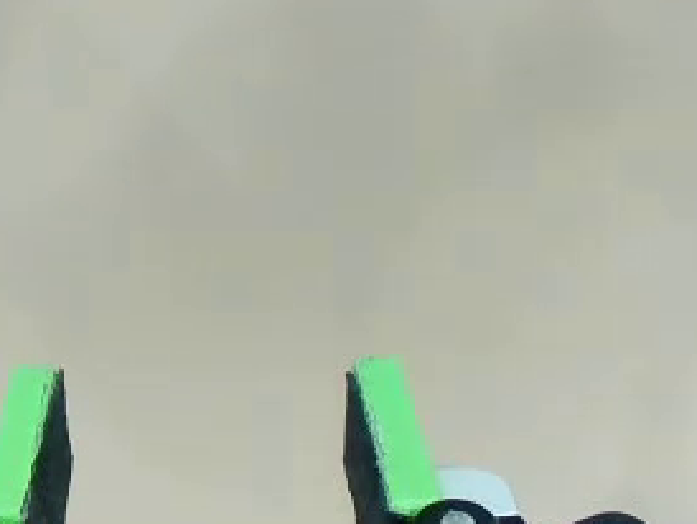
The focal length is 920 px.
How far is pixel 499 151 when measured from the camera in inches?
17.24

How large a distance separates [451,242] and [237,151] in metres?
0.110

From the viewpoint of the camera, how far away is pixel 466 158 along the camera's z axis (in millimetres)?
435

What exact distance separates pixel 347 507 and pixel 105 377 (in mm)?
115

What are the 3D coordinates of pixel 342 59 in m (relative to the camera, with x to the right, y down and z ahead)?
(-0.002, -0.102, 0.459)

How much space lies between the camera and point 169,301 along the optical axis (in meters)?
0.397

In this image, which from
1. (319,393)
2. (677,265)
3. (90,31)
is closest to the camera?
(319,393)

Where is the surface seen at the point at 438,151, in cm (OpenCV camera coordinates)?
(4.4, -5.2, 43.7)

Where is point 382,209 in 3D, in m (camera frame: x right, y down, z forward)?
(0.016, -0.024, 0.422)

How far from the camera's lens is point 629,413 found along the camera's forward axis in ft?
1.252

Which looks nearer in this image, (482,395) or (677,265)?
(482,395)

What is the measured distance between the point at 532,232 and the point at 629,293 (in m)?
0.053

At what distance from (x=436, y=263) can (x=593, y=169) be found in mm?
94

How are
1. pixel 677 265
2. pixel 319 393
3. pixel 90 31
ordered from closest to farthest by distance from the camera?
1. pixel 319 393
2. pixel 677 265
3. pixel 90 31

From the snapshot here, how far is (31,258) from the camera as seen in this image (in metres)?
0.404

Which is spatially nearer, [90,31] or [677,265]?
[677,265]

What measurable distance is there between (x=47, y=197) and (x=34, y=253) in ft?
0.098

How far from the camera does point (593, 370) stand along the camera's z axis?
0.390 m

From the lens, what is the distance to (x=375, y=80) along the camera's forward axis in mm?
454

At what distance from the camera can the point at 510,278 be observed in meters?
0.408

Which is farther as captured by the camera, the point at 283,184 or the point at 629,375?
the point at 283,184

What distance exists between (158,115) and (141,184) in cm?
4.0

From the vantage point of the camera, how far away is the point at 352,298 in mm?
402
